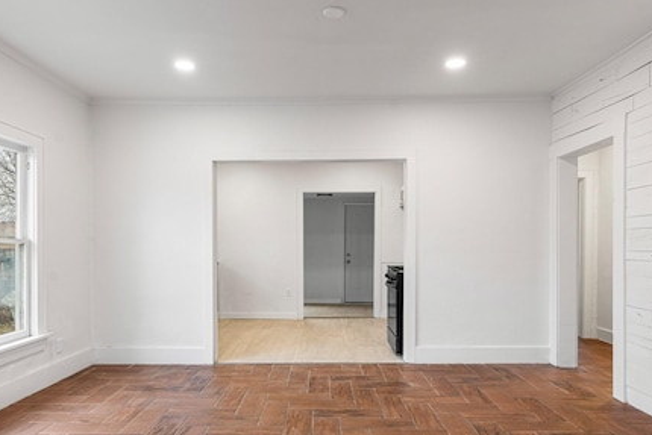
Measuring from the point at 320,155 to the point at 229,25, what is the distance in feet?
5.11

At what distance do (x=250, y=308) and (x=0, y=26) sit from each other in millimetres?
4745

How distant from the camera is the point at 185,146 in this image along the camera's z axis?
3.97m

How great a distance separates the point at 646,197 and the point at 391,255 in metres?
4.15

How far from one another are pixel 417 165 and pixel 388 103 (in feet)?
2.07

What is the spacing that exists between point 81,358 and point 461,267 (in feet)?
11.5

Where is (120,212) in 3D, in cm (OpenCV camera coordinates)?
(-191, -3, 392)

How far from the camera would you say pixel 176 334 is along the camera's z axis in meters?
3.87

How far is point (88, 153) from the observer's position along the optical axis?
12.9 feet

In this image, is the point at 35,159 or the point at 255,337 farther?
the point at 255,337

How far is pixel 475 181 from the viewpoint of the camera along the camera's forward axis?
397 cm

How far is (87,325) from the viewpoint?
148 inches

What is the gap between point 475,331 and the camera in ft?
12.7

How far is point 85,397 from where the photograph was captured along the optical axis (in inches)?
115

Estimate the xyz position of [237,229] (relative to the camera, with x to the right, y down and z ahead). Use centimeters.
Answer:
(-140, 21, 665)

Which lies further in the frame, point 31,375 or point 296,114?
point 296,114

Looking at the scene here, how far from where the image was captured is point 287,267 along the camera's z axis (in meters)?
6.56

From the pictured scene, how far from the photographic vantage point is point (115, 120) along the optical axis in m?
3.97

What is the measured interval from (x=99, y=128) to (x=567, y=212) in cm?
432

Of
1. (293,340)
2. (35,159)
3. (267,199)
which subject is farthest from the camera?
(267,199)

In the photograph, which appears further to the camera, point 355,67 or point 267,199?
point 267,199

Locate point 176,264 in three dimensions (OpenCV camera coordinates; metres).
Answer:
(-1.40, 0.45, 3.90)

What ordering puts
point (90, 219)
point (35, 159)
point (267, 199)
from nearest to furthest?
point (35, 159) < point (90, 219) < point (267, 199)
